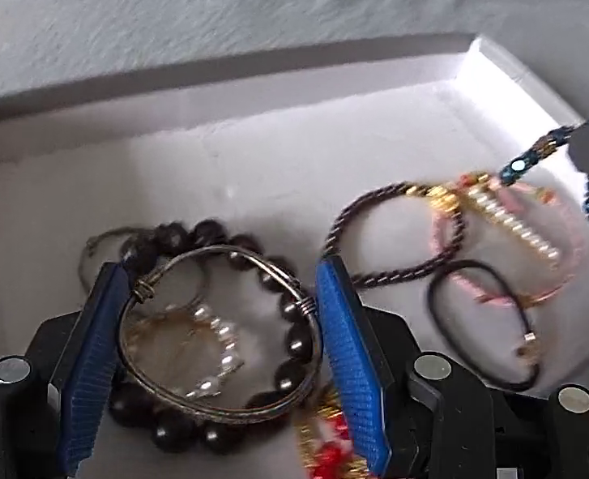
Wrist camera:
So how far away from us is pixel (256,458) in this picture? [inches] Round it.
=> The camera is 6in from pixel (256,458).
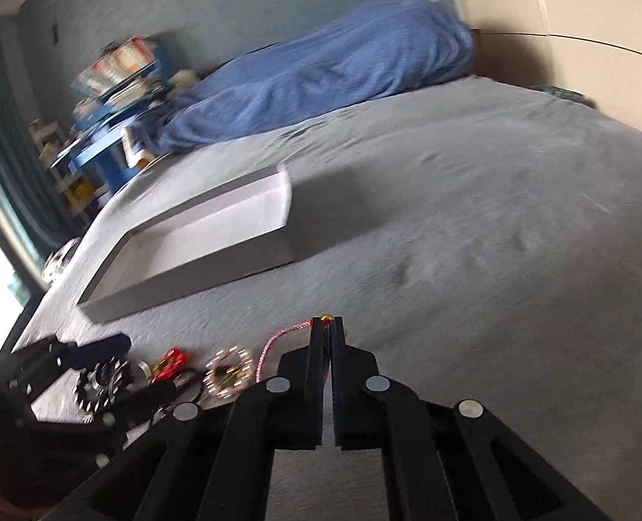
So how far away from us is pixel (297,273) in this picture? [inches] Round it.
=> The camera is 10in from pixel (297,273).
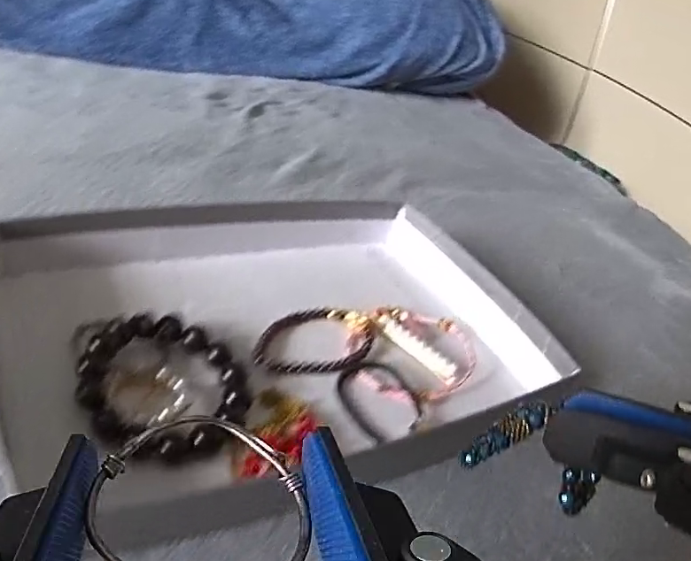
So how far away from us is pixel (84,370) in this picture? [inches] Round it.
=> The camera is 8in from pixel (84,370).
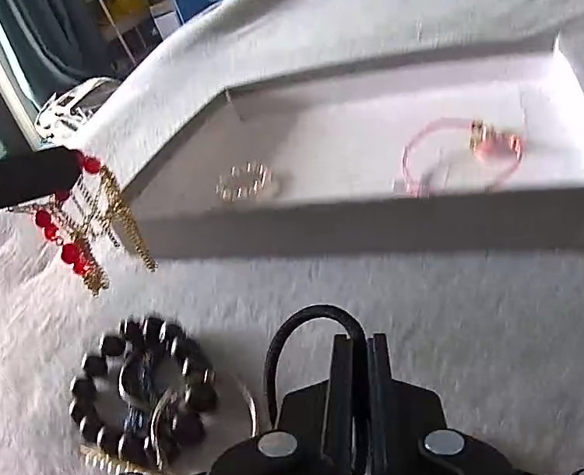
So how far away from us is pixel (117,47) in this picture? [inches] Round it.
=> The camera is 81in from pixel (117,47).
